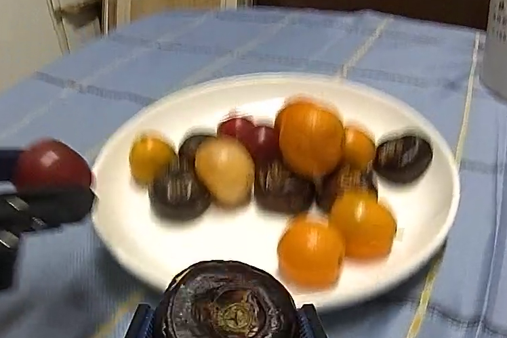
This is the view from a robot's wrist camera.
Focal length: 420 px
In reality, the large orange at (310, 129) is 1.6 inches wide.
In the real scene, the large orange at (310, 129) and the dark round fruit at (226, 330) are separated by 6.7 inches, point to point.
Measured from the camera, the plate is 10.5 inches away.
From the lens, the dark round fruit at (226, 330) is about 4.4 inches away.
